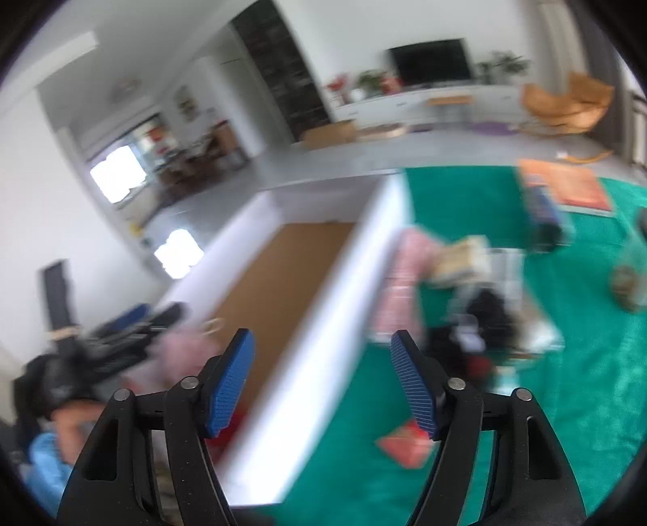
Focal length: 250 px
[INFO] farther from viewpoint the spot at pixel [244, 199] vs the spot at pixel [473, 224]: The spot at pixel [244, 199].
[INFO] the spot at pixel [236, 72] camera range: 2.88m.
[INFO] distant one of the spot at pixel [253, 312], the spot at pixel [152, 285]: The spot at pixel [152, 285].
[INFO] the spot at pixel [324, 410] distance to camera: 0.24m.
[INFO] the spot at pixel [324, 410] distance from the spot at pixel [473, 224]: 0.36m.
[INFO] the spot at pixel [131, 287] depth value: 1.77m.
